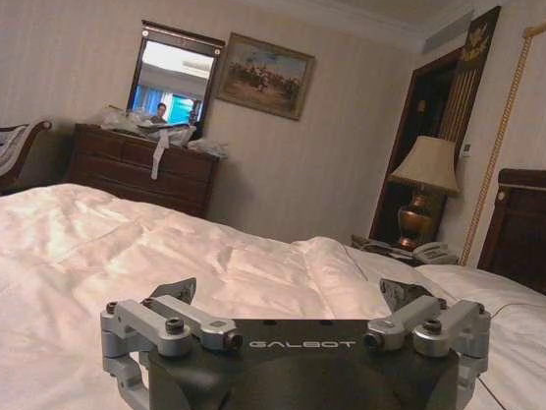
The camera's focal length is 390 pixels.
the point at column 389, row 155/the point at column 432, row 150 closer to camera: the point at column 432, row 150
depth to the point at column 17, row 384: 0.45 m
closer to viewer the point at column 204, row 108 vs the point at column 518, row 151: the point at column 518, row 151
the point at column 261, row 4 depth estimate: 3.52 m
